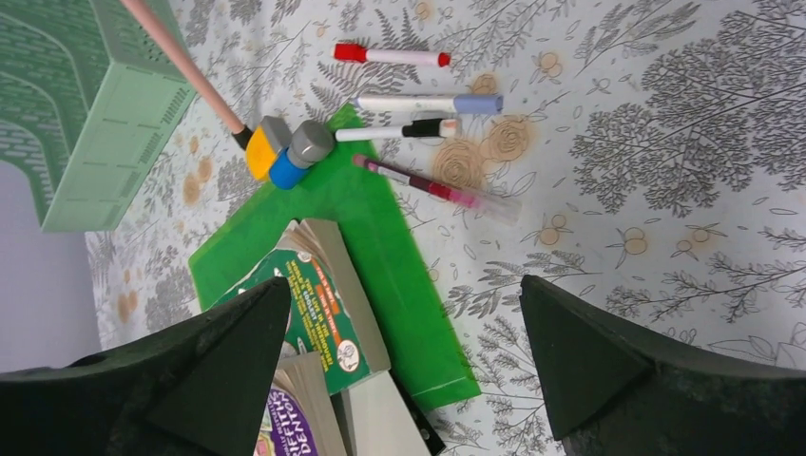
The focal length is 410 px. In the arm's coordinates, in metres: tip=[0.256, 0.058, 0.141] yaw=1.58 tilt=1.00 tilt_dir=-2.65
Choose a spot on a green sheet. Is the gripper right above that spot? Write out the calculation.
Green sheet: at (342, 194)
Spot straight below the gripper: (534, 256)
Error right in the image ≈ -0.165 m
Error up in the image ≈ 0.046 m
Image right, in the arm's axes = (cos(yaw), sin(yaw)) = (cos(1.58), sin(1.58)) = (-0.009, 1.000)
Image up, in the arm's axes = (-sin(yaw), cos(yaw)) = (-1.000, -0.009)
Move = error right × image right + error up × image up = -0.165 × (-0.009, 1.000) + 0.046 × (-1.000, -0.009) = (-0.045, -0.165) m
New position = tip + move = (0.256, 0.058) + (-0.045, -0.165) = (0.211, -0.107) m
Distance to move = √((-0.045)² + (-0.165)²) = 0.171 m
Lined up (within 0.02 m)? 0.171 ≥ 0.02, so no
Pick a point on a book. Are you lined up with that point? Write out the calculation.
Book: at (331, 328)
Spot straight below the gripper: (534, 256)
Error right in the image ≈ -0.143 m
Error up in the image ≈ -0.059 m
Image right, in the arm's axes = (cos(yaw), sin(yaw)) = (cos(1.58), sin(1.58)) = (-0.009, 1.000)
Image up, in the arm's axes = (-sin(yaw), cos(yaw)) = (-1.000, -0.009)
Move = error right × image right + error up × image up = -0.143 × (-0.009, 1.000) + (-0.059) × (-1.000, -0.009) = (0.060, -0.142) m
New position = tip + move = (0.256, 0.058) + (0.060, -0.142) = (0.316, -0.084) m
Distance to move = √(0.060² + (-0.142)²) = 0.154 m
Lined up (within 0.02 m)? 0.154 ≥ 0.02, so no
